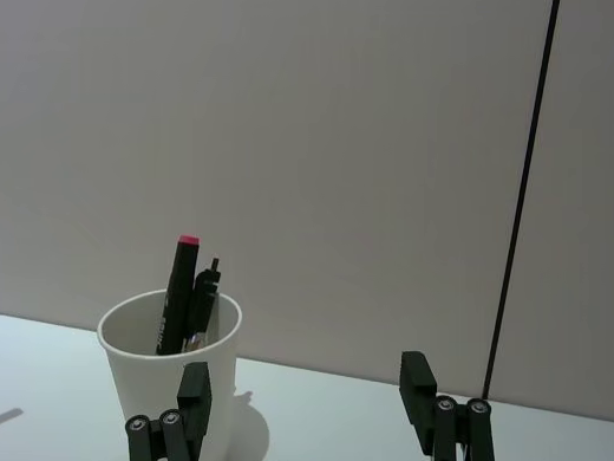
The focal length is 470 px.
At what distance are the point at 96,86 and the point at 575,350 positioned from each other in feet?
1.464

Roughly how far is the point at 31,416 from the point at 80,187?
0.203 m

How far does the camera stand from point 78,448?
1.120ft

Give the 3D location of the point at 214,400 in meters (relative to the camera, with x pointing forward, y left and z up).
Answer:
(0.278, 0.056, -0.102)

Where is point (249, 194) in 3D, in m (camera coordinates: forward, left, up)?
(0.391, 0.048, 0.030)

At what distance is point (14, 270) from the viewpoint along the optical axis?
487 millimetres

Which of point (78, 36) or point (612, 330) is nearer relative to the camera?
point (612, 330)

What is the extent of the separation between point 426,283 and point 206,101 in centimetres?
23.0

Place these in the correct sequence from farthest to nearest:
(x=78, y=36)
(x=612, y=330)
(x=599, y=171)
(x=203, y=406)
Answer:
1. (x=78, y=36)
2. (x=612, y=330)
3. (x=599, y=171)
4. (x=203, y=406)

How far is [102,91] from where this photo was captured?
394 mm

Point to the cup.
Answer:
[174,389]

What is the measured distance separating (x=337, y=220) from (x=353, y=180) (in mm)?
36

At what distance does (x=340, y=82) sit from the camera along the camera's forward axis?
34.2 cm

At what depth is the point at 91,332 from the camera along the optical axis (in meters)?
0.481

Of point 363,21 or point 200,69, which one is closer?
point 363,21

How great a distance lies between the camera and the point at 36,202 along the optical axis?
45.1 centimetres

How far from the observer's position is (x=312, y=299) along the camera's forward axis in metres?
0.408

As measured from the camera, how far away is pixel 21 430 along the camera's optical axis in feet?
1.163
